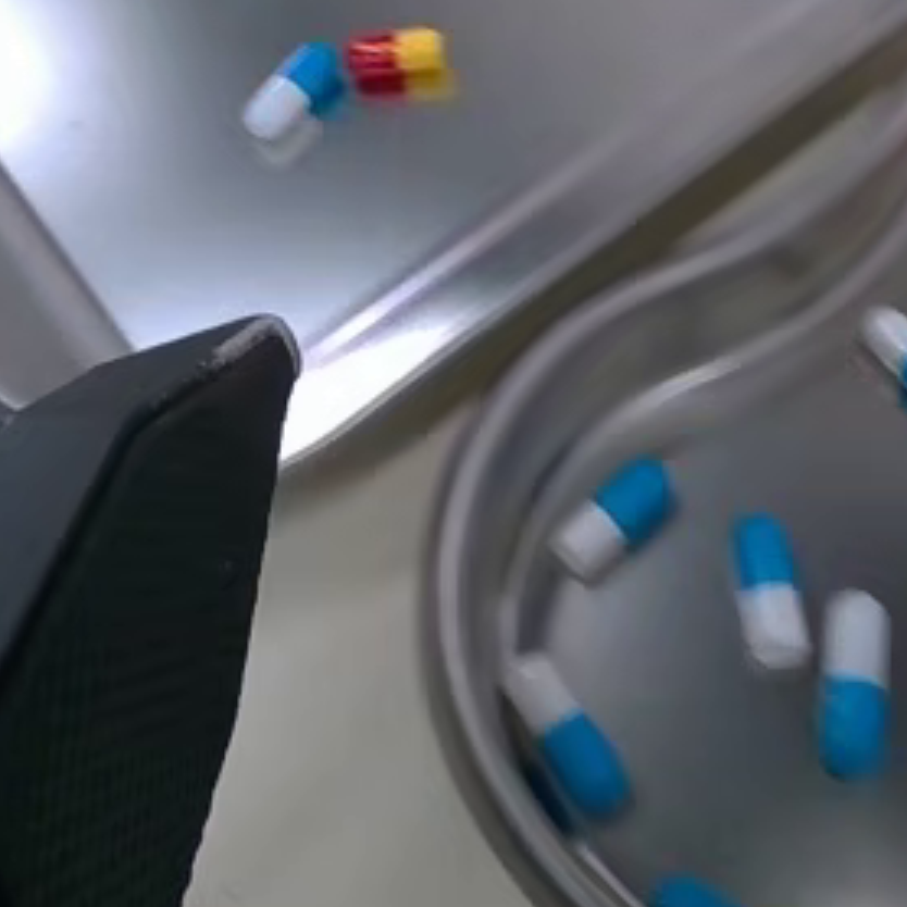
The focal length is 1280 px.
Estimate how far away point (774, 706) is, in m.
0.170
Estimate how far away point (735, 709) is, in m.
0.170
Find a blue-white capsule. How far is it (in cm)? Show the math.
Position in the image: (624, 513)
Opposite edges: (566, 567), (667, 474)
Size in pixels = sqrt((667 - 566)^2 + (567 - 474)^2) = 137 px
True size: about 1.9 cm
Distance from the camera = focal length * true size / size in pixels = 1280 * 1.9 / 137 = 17.8 cm
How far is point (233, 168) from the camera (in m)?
0.237
